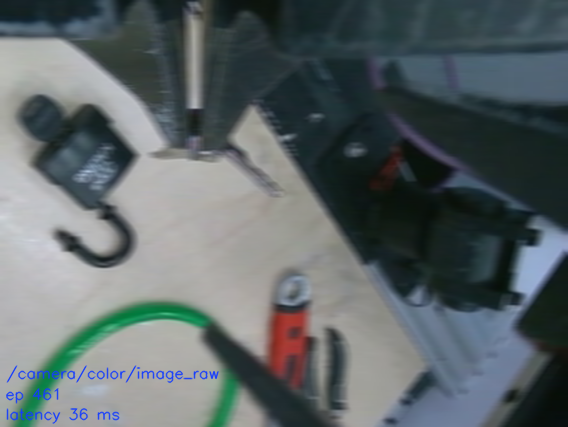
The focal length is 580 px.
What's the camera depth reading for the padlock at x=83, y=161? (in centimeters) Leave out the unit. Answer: 35.8
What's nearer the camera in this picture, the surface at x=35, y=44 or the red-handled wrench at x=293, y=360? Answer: surface at x=35, y=44
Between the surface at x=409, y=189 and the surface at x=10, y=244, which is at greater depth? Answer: surface at x=409, y=189
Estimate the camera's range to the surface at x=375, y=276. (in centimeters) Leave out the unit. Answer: 59.5
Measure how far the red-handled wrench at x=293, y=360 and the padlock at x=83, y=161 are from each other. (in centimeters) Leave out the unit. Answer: 28.3
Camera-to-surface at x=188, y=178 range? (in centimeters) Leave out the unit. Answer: 44.0
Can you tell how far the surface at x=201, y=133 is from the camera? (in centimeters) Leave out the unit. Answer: 12.5
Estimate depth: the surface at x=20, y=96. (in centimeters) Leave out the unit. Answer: 34.9
